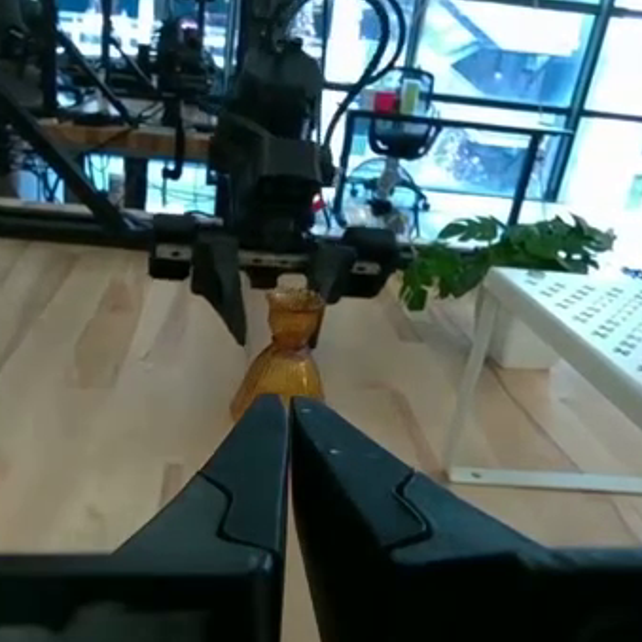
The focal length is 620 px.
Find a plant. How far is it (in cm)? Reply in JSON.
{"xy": [550, 247], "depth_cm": 48.3}
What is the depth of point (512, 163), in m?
3.508
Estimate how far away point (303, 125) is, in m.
0.467
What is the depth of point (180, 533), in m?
0.062
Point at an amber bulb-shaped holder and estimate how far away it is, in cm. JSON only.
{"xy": [285, 374], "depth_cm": 41.8}
